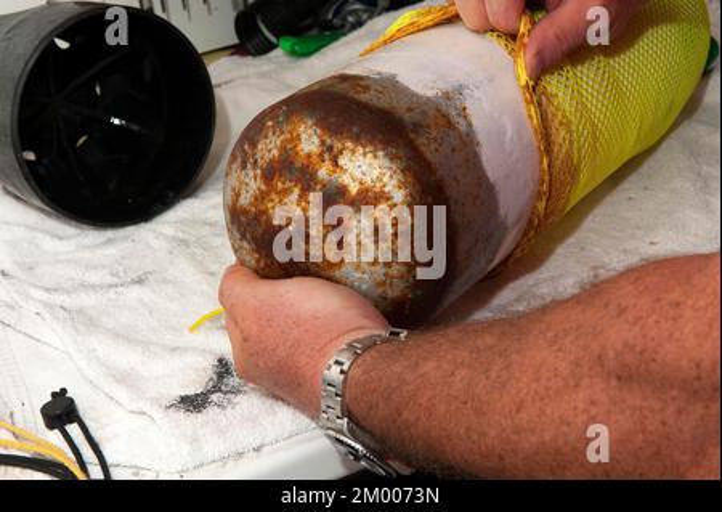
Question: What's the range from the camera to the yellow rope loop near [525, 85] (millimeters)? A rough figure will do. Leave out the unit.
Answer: 814

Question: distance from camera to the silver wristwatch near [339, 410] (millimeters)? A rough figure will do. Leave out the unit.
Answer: 709

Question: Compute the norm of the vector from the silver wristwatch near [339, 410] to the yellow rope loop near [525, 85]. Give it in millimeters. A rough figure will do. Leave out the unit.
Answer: 257

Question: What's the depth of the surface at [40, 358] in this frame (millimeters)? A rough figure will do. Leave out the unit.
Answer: 826

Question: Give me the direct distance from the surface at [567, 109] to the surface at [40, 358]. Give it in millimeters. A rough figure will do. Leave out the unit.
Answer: 393

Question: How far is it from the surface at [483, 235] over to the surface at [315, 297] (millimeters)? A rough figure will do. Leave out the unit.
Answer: 124

